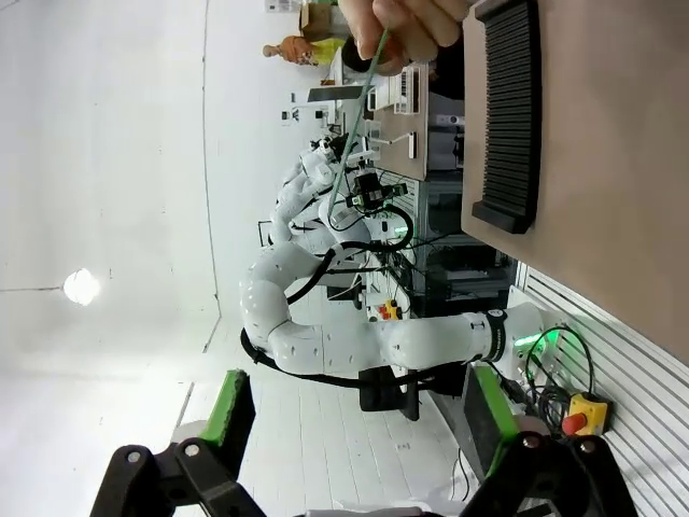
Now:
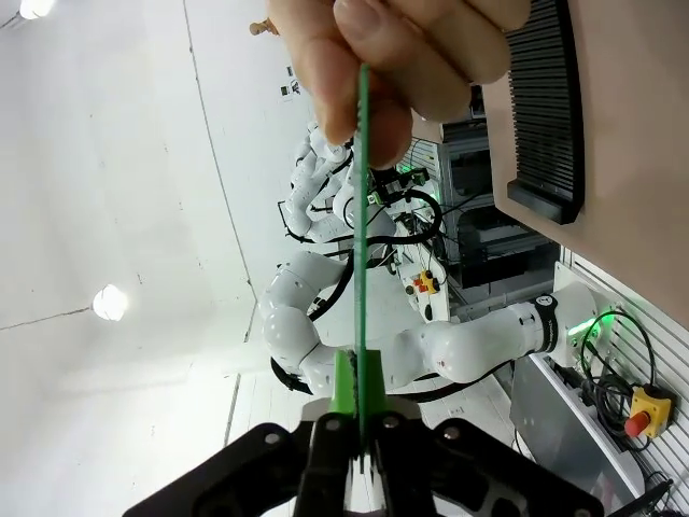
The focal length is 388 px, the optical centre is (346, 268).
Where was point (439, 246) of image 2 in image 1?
[407, 277]
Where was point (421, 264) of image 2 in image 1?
[387, 294]
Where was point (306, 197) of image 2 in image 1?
[290, 211]
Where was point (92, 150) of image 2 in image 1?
[89, 137]
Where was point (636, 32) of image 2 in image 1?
[588, 77]
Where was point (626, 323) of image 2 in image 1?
[569, 338]
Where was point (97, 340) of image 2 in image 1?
[58, 326]
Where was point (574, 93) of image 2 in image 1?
[535, 126]
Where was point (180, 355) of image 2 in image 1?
[138, 355]
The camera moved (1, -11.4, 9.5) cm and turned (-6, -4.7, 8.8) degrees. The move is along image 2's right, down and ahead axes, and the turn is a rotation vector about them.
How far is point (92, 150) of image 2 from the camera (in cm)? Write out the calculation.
In image 1: (89, 137)
Lens distortion: too large to triangulate
Depth by eye ~ 423.2 cm
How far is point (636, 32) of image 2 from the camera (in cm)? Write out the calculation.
In image 1: (588, 77)
Lens distortion: too large to triangulate
Depth by eye ~ 29.9 cm
